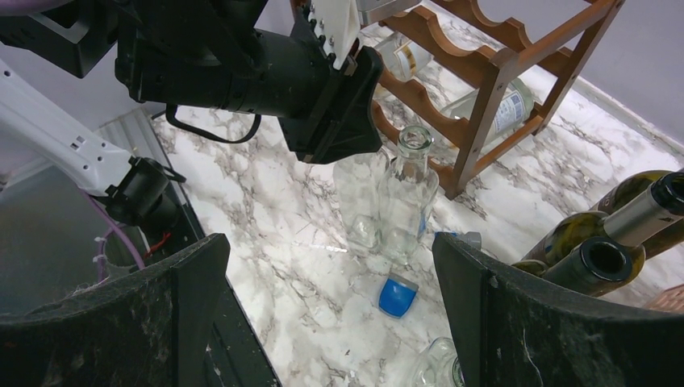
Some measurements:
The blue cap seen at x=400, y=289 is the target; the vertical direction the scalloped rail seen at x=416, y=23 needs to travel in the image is down.
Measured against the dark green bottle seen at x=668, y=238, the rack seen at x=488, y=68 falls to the left in the image.
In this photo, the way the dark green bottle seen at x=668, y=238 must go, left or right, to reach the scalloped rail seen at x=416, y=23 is left.
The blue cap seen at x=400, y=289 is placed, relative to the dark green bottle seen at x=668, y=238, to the left in this shot.
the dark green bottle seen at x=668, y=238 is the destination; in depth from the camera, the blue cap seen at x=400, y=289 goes closer
